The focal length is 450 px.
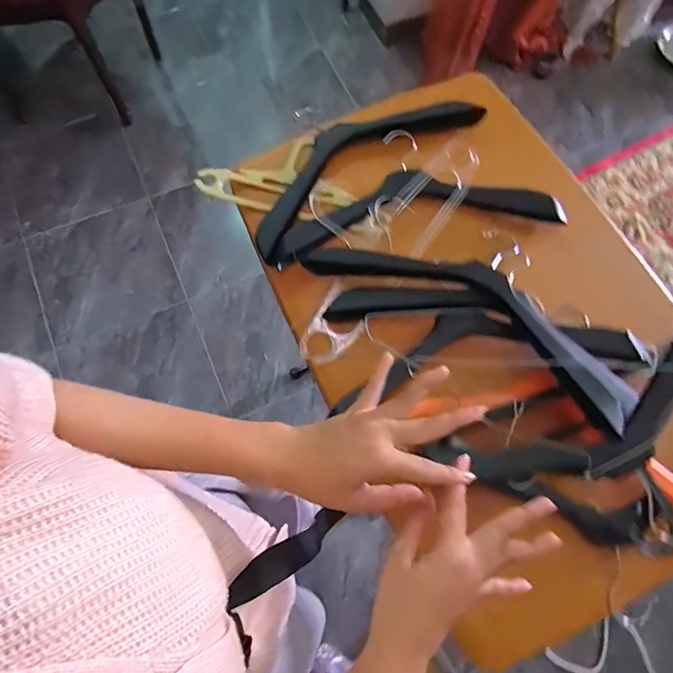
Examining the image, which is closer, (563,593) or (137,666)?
(137,666)

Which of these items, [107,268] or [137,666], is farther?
[107,268]

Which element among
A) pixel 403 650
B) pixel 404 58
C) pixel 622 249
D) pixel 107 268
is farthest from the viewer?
pixel 404 58

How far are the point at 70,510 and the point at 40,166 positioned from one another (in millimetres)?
1658

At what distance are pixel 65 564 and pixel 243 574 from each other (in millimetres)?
180

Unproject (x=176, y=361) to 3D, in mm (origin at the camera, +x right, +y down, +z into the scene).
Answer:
(-480, 75, 1338)

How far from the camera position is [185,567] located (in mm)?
206

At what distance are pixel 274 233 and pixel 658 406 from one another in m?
0.502

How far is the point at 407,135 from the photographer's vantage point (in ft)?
2.232

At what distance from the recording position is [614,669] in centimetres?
111.1

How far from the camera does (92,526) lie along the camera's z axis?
6.99 inches

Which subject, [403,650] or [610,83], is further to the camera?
[610,83]

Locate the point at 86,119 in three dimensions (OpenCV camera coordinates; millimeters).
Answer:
(-907, -785, 1618)

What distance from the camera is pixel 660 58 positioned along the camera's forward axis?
6.496 ft

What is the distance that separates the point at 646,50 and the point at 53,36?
256.9 cm

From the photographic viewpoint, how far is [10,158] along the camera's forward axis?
4.914ft

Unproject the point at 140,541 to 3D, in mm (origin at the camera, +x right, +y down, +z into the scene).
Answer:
(-83, 87, 190)

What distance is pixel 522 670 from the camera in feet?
3.691

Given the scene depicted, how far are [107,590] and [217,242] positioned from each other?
1403 mm

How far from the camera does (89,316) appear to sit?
1.388m

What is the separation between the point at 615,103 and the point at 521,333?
192.3 centimetres

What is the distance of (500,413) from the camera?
1.775ft

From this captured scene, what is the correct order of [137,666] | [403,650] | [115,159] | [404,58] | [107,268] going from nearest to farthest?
[137,666] < [403,650] < [107,268] < [115,159] < [404,58]
